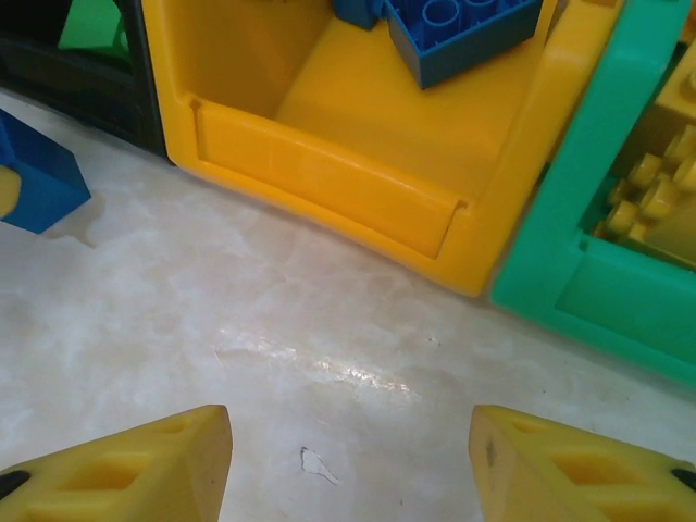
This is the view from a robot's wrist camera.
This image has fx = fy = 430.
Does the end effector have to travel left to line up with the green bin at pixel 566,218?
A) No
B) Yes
A) No
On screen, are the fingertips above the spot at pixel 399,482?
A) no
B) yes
B) yes
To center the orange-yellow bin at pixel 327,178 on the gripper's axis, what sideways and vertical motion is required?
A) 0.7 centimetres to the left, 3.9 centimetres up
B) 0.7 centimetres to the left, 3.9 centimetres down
A) 0.7 centimetres to the left, 3.9 centimetres up
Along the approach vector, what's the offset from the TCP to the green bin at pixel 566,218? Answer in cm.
2.3 centimetres
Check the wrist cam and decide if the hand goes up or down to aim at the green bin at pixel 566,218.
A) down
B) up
B) up
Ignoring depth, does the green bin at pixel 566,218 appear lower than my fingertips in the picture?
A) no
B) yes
A) no
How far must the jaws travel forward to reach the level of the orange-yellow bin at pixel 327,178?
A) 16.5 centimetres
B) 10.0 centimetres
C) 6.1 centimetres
C) 6.1 centimetres
